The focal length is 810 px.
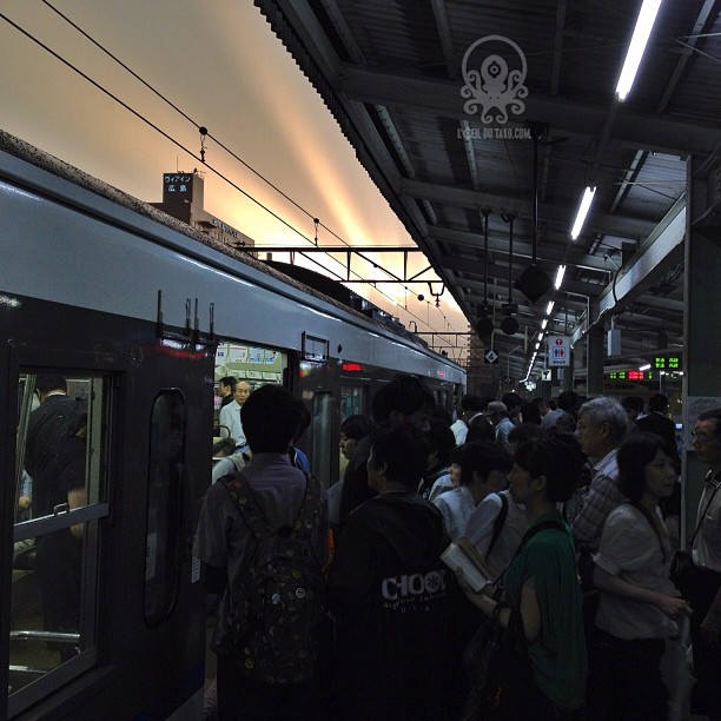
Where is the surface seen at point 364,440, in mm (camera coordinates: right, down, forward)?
(17, 327, 3324)

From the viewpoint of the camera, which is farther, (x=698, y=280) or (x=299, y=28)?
(x=698, y=280)

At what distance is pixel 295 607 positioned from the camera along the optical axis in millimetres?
2500

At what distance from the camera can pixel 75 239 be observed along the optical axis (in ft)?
7.57

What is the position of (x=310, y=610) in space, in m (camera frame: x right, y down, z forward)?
(-0.16, 0.78, 2.53)

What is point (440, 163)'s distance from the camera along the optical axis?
31.4 feet

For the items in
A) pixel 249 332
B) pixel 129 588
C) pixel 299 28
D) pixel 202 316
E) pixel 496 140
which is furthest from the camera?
pixel 496 140

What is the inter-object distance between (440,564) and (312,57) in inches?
177

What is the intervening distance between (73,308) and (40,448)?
42cm

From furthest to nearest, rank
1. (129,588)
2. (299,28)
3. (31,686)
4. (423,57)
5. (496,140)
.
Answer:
(496,140), (423,57), (299,28), (129,588), (31,686)

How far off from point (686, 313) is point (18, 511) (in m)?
5.83

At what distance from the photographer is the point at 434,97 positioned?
22.2ft

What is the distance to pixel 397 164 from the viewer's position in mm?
9773

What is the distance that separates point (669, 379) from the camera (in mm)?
23984

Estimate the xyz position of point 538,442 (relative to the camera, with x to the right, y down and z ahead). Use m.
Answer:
(0.61, 0.28, 2.75)

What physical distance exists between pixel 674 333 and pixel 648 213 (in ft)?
45.9

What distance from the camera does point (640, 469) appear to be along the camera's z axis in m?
3.17

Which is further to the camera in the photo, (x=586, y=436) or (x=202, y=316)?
(x=586, y=436)

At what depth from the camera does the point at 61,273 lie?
2.22m

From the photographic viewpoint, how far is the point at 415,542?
8.43 feet

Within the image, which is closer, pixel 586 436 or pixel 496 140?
pixel 586 436

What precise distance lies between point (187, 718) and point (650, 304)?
14.4 metres

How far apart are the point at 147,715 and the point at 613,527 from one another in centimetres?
181
